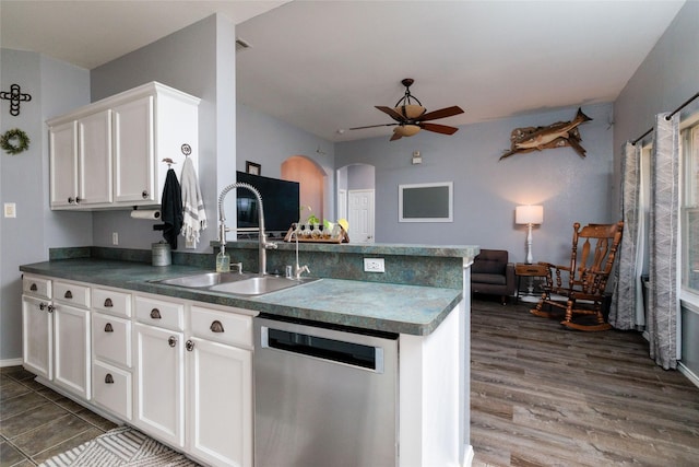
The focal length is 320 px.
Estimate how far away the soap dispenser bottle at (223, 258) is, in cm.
204.7
